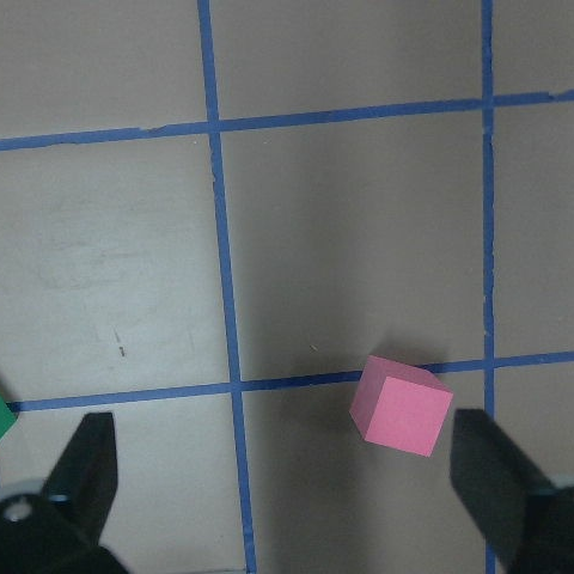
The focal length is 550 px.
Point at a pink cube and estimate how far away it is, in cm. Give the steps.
Position in the image: (398, 409)
Opposite edges: (356, 392), (442, 420)
Span in the image = √((442 - 356)² + (420 - 392)²) = 90 px
True span ≈ 7.7 cm
Depth = focal length × true span / span in the image = 550 × 7.7 / 90 = 47.1 cm
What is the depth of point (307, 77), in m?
0.48
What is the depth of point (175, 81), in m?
0.48
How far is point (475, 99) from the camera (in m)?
0.48
